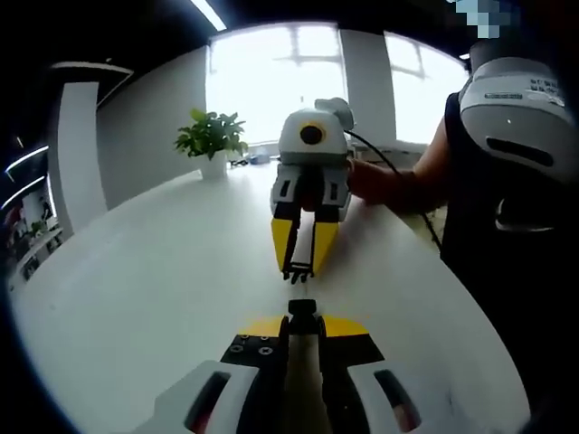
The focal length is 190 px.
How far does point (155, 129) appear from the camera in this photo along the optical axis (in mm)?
1818

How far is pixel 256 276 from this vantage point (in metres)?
0.190

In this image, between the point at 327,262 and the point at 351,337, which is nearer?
the point at 351,337

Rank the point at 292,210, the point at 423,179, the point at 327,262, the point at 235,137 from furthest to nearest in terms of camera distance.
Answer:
the point at 235,137, the point at 423,179, the point at 327,262, the point at 292,210

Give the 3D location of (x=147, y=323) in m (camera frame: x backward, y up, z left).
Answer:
(-0.122, -0.091, 0.142)

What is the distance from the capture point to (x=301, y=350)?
0.112 metres

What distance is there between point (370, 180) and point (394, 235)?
0.401 ft

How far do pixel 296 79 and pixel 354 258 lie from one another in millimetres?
2452

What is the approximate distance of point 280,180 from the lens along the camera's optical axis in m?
0.202

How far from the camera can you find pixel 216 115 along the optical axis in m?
0.811

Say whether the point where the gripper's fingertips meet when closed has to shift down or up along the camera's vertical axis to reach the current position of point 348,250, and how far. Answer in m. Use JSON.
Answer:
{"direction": "up", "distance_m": 0.023}

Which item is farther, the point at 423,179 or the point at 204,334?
the point at 423,179

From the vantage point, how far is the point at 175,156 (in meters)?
2.039

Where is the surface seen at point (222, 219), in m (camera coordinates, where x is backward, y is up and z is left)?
(-0.341, 0.015, 0.143)

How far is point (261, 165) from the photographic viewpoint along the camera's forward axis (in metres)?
1.115

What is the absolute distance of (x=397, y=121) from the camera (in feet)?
6.376

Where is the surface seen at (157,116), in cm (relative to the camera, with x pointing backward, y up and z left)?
(-174.6, 151.2, 191.4)

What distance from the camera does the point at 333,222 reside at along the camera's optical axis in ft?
0.576

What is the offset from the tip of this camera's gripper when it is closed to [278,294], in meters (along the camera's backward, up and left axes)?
(-0.041, -0.010, 0.016)

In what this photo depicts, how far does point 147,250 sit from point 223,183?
48.9cm

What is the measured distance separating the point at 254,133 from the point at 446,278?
2.397m

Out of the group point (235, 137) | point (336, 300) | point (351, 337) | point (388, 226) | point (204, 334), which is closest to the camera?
point (351, 337)

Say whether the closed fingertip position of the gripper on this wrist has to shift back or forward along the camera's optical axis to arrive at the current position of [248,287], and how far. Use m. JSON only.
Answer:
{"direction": "forward", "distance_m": 0.050}

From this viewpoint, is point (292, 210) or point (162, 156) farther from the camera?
point (162, 156)

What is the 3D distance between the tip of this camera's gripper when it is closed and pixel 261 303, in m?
0.045

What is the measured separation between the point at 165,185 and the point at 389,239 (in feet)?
3.831

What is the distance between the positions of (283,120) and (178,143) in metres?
1.629
